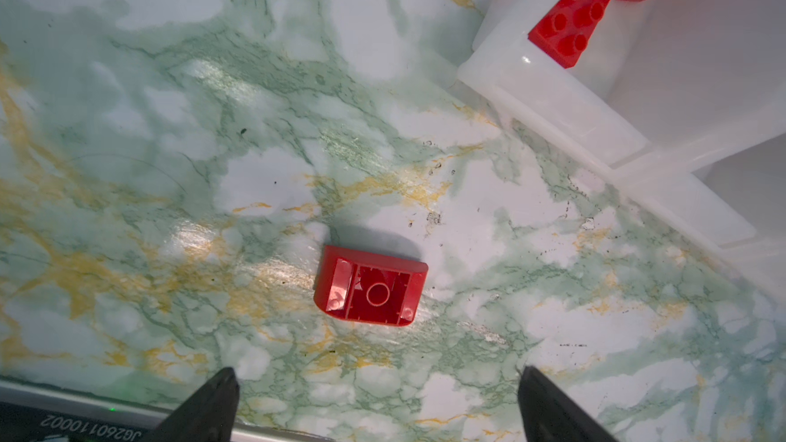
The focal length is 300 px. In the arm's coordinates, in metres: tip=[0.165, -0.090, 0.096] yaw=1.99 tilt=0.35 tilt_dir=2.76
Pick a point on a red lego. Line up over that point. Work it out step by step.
Red lego: pixel (368, 287)
Where the gripper would land: (338, 284)
Gap right in the image ~ 0.016 m
Gap up in the image ~ -0.003 m
Image right, in the arm's axes = (cos(yaw), sin(yaw)) = (cos(1.99), sin(1.99)) = (-0.407, 0.913)
Image up, in the arm's axes = (-sin(yaw), cos(yaw)) = (-0.913, -0.407)
Move = gap right * image right + gap up * image up = 0.016 * (-0.407, 0.913) + (-0.003) * (-0.913, -0.407) = (-0.004, 0.016) m
New position = tip + move = (0.165, -0.090) + (-0.004, 0.016) = (0.161, -0.074) m
Distance to move = sqrt((-0.004)**2 + 0.016**2) = 0.016 m
Lined up before moving (within 0.02 m)? 0.016 < 0.02, so yes
